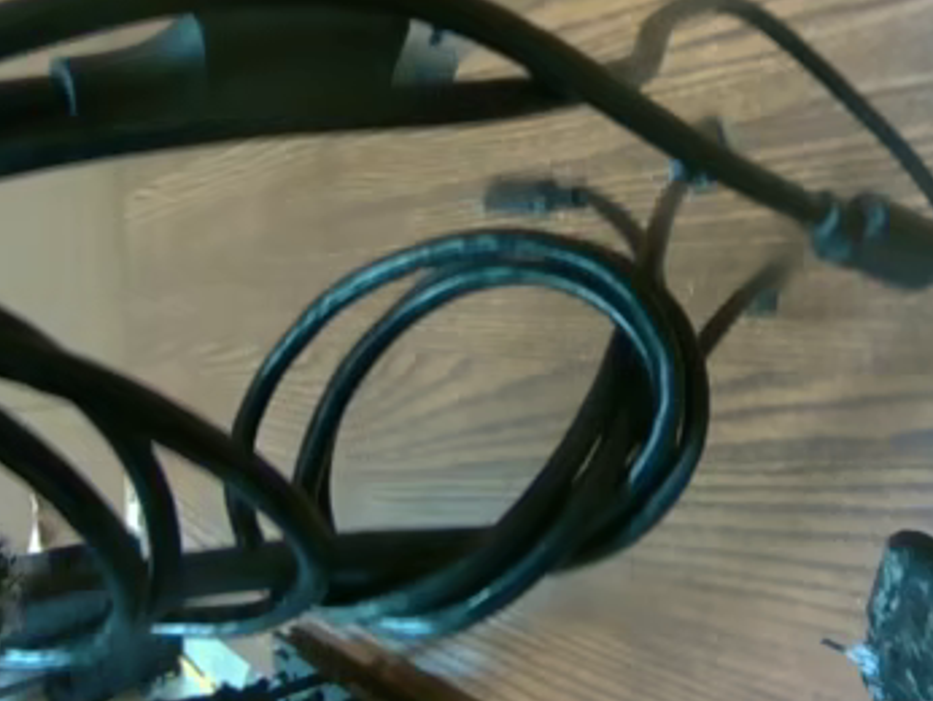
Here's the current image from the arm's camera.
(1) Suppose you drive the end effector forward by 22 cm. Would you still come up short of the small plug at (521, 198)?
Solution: Yes.
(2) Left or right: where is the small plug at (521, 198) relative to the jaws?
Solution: Right.
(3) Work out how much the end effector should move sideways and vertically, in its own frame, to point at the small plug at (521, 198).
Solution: Right: 3.2 cm, down: 8.0 cm.
